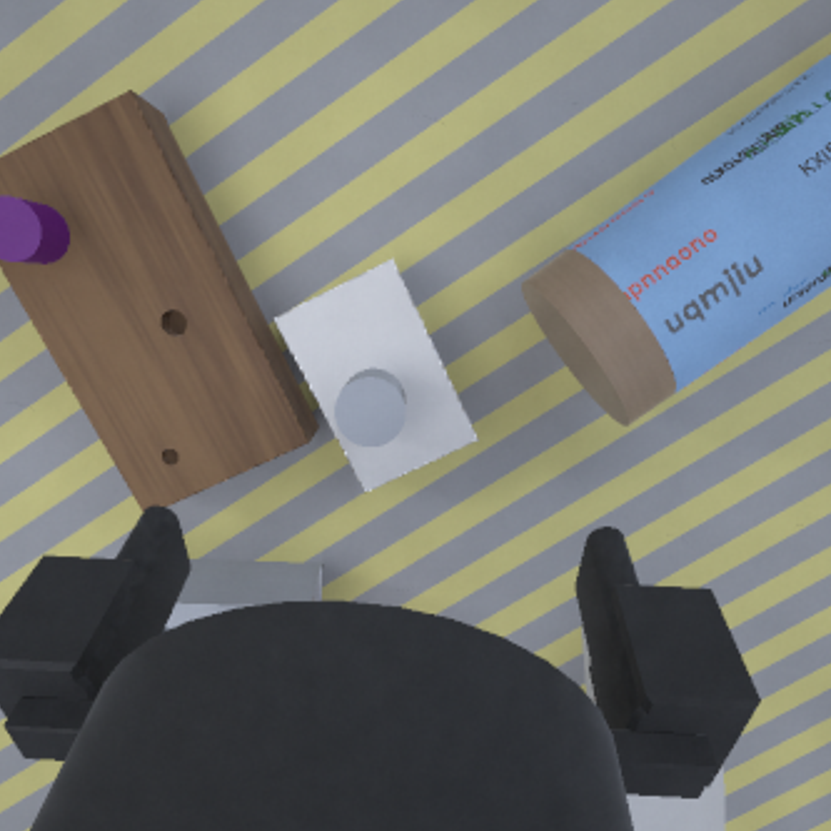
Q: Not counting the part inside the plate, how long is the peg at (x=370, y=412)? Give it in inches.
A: 0.8
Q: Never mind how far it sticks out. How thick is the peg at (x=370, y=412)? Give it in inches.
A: 0.8
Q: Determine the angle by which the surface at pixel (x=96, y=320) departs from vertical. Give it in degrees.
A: 90
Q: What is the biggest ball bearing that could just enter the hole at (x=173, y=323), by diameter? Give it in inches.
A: 0.3
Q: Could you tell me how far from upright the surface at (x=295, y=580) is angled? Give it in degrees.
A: 0
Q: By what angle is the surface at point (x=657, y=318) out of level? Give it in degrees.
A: 3
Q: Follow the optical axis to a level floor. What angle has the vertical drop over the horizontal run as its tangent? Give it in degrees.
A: 79
